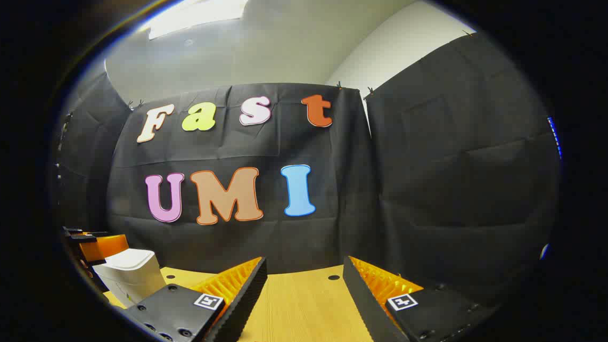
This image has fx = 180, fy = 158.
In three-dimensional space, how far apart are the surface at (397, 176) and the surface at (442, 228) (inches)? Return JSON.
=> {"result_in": 15}
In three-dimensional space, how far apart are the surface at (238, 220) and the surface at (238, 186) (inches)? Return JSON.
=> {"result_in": 7}
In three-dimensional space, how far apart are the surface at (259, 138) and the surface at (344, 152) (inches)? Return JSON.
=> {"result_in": 19}
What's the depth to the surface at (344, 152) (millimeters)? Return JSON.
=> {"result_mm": 961}
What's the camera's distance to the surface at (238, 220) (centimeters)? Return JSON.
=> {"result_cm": 77}
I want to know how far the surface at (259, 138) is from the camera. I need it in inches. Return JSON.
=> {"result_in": 37}
